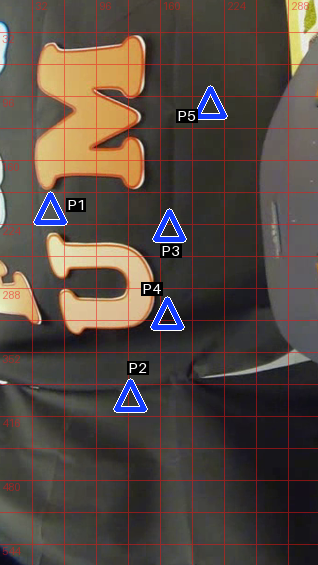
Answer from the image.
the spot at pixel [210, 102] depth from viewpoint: 55.9 cm
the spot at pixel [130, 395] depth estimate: 92.4 cm
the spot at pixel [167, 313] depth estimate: 85.8 cm
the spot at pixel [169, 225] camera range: 70.7 cm
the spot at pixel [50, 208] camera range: 69.6 cm
